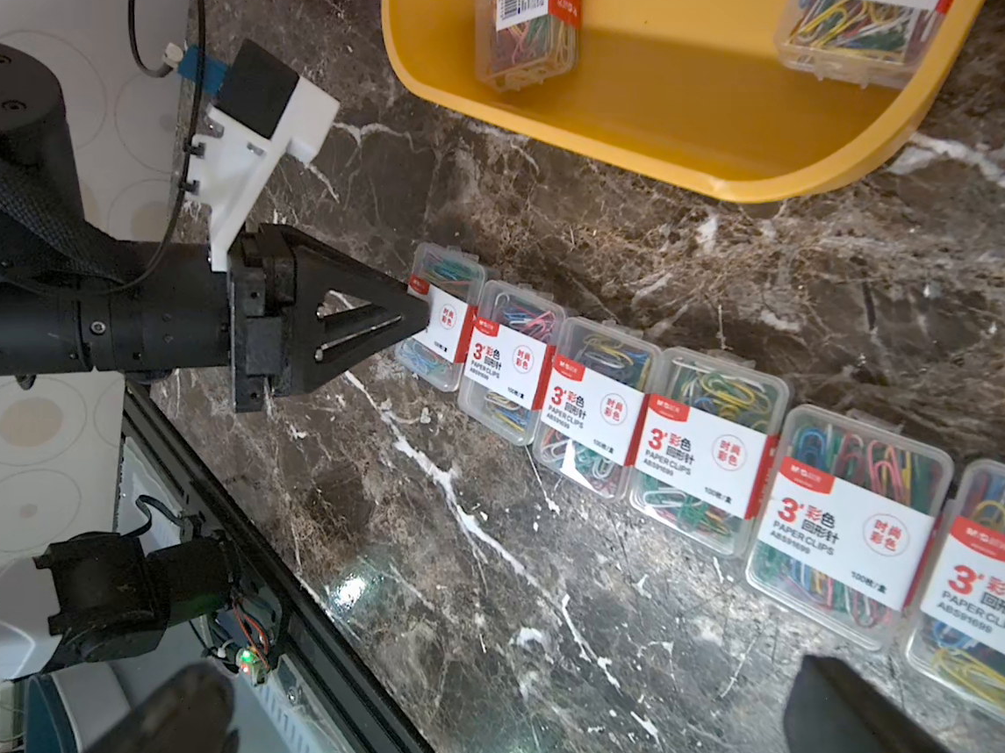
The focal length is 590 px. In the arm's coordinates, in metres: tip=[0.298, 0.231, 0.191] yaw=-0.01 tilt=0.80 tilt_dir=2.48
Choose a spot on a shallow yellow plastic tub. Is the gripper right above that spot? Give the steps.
Shallow yellow plastic tub: pixel (680, 101)
Spot straight below the gripper: (784, 501)
Error right in the picture ≈ -0.049 m
Error up in the picture ≈ 0.153 m
Picture right, in the arm's axes = (cos(yaw), sin(yaw)) = (cos(-0.01), sin(-0.01)) = (1.000, -0.010)
Picture up, in the arm's axes = (-sin(yaw), cos(yaw)) = (0.010, 1.000)
Move = error right * picture right + error up * picture up = -0.049 * (1.000, -0.010) + 0.153 * (0.010, 1.000) = (-0.047, 0.153) m
Goal = tip + move = (0.298, 0.231) + (-0.047, 0.153) = (0.251, 0.384) m
Distance to move = sqrt((-0.047)^2 + 0.153^2) = 0.160 m
Lined up (within 0.02 m)? 0.160 >= 0.02, so no
